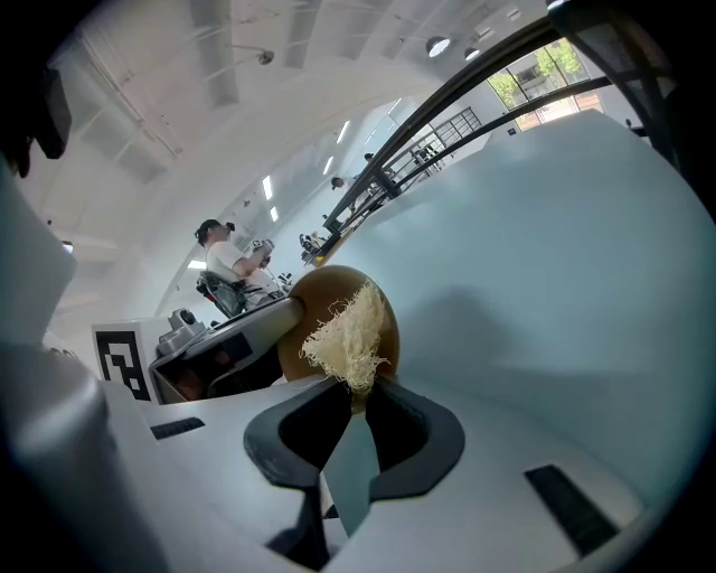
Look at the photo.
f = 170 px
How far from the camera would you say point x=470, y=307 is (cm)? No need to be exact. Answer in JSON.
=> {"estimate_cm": 14}
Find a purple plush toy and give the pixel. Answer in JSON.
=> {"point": null}
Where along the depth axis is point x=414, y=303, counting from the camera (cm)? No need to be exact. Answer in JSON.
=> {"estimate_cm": 21}
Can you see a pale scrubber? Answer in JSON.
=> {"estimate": true}
